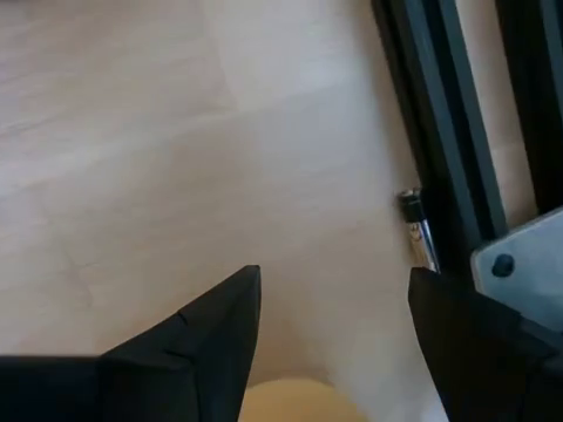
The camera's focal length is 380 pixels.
- depth to the black frame rail at pixel (419, 22): 13.6 centimeters.
- in-hand camera vertical offset from the gripper's centerline to the black frame rail at pixel (419, 22): Up by 7.2 centimeters.
- left or right from the jaws to the black frame rail at pixel (419, 22): Right.
